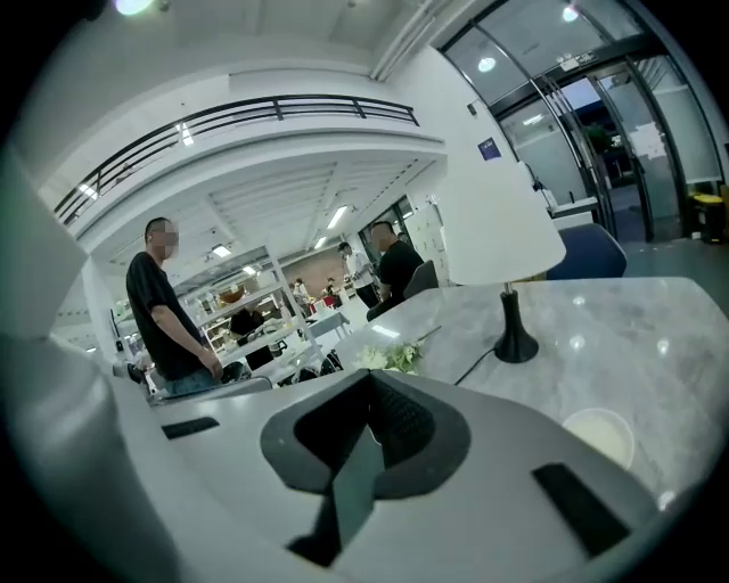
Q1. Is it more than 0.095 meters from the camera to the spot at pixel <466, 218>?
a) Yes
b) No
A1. a)

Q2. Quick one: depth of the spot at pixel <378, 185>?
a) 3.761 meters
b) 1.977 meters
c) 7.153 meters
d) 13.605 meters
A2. a)

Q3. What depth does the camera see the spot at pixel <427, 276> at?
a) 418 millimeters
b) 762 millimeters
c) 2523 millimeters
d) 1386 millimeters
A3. d)

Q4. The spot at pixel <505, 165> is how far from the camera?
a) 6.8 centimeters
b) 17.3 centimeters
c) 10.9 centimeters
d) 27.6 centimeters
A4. b)

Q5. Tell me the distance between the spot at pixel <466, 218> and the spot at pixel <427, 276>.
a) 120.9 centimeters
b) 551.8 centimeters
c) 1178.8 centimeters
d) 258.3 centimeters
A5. a)

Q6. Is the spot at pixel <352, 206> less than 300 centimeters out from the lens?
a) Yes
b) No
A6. b)

